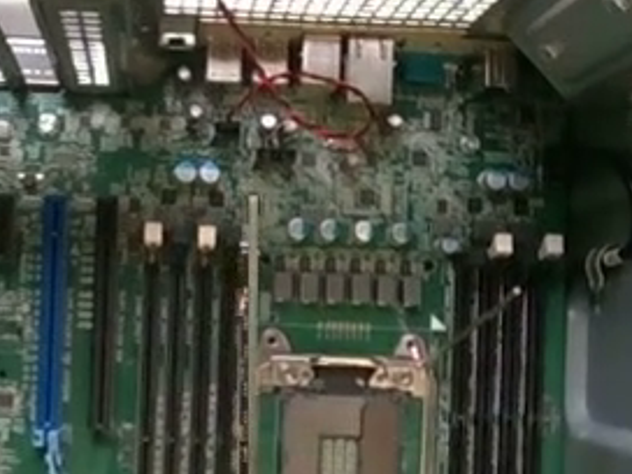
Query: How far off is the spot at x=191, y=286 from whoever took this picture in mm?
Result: About 361 mm
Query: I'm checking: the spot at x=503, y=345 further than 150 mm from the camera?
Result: Yes
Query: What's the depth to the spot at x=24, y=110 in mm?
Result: About 358 mm
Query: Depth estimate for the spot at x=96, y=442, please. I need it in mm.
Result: About 350 mm
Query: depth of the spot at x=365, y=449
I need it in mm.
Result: About 368 mm
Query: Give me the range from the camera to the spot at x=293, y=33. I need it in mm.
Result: About 351 mm
